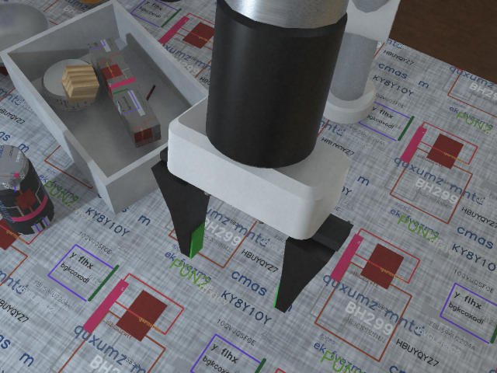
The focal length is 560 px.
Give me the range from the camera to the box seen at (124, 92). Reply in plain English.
Judging by eye, the box seen at (124, 92) is 32.6 inches from the camera.
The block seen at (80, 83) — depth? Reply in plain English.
The camera sees the block seen at (80, 83) at a depth of 31.7 inches.
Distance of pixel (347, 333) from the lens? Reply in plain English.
In this image, the depth of pixel (347, 333) is roughly 27.5 inches.
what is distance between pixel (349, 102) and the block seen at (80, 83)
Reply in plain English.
The distance of pixel (349, 102) from the block seen at (80, 83) is about 15.7 inches.
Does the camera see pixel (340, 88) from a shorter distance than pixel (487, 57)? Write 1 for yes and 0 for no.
1
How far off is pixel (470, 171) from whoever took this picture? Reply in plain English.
In this image, the depth of pixel (470, 171) is roughly 32.9 inches.
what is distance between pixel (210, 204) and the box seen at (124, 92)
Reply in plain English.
The distance of pixel (210, 204) from the box seen at (124, 92) is about 8.3 inches.
